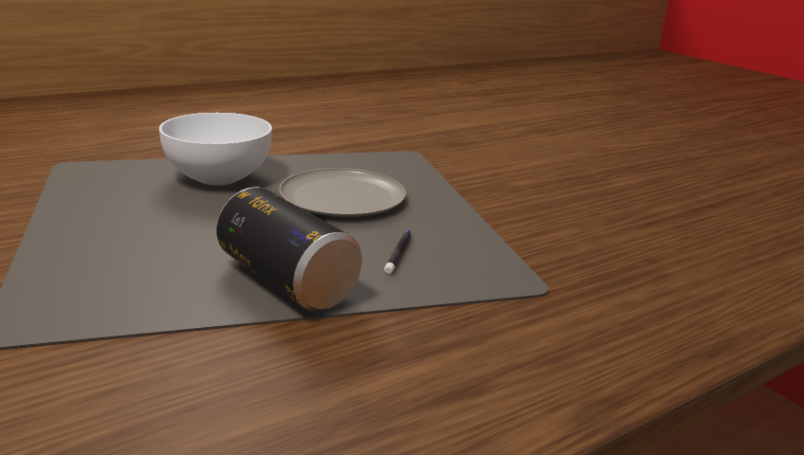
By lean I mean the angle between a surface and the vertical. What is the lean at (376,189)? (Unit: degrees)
88 degrees.
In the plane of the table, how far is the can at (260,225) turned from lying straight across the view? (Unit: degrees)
47 degrees.
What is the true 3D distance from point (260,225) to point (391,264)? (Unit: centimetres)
12.3 cm.
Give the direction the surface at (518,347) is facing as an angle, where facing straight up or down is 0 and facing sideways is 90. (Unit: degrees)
0 degrees.
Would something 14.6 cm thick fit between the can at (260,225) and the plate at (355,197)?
No.
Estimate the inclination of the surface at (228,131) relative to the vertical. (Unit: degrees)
14 degrees.
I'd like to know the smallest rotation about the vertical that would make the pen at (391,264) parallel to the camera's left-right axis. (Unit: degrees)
77 degrees.
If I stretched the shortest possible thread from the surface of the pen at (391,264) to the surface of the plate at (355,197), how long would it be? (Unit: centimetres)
4.2 cm.
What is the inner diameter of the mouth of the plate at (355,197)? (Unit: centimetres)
13.4 cm.
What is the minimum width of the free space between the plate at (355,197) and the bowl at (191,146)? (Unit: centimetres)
3.2 cm.
